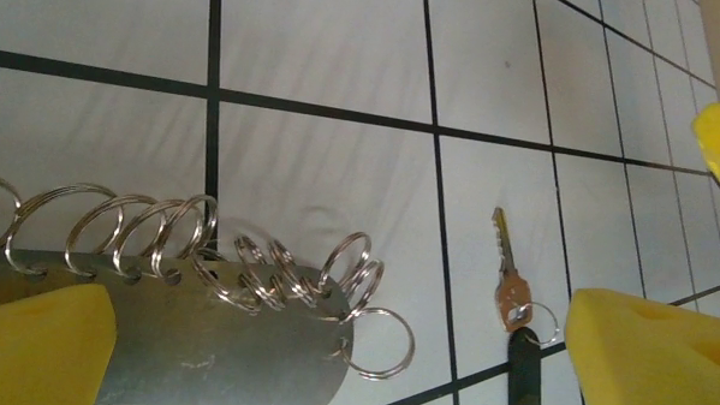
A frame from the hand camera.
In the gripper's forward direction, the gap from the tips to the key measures 90 millimetres.
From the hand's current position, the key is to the right.
